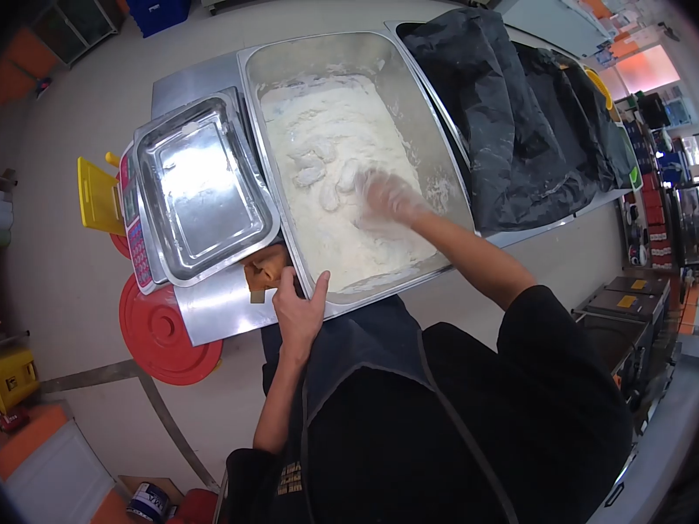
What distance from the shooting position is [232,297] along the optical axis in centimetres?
50.7

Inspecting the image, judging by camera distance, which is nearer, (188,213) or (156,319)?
(188,213)

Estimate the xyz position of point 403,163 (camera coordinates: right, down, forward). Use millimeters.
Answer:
(119, -218, 561)

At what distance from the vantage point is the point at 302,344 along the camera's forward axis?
1.208 ft

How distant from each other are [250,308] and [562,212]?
0.74 metres

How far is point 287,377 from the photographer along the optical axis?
1.186ft

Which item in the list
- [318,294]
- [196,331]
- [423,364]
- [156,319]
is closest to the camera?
[423,364]

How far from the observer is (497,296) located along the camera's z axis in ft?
1.11

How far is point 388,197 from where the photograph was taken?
1.476ft

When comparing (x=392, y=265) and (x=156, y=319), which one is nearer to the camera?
(x=392, y=265)

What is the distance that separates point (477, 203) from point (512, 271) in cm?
15.9

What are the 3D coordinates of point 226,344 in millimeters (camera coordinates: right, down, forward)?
(-646, 429, 1268)

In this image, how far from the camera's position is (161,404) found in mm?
1187

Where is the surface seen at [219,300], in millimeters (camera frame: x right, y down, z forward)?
(-265, 77, 500)

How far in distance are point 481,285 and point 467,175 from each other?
211 mm

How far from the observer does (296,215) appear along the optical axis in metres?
0.51

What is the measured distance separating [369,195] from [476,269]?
0.750 ft

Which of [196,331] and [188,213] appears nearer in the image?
[188,213]

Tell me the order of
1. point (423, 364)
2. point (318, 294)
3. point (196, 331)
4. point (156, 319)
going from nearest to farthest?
point (423, 364), point (318, 294), point (196, 331), point (156, 319)

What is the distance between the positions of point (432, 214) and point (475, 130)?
0.643ft

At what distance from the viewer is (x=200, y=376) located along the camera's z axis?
0.89 m

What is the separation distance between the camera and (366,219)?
498 mm

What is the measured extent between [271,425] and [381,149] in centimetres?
57.5
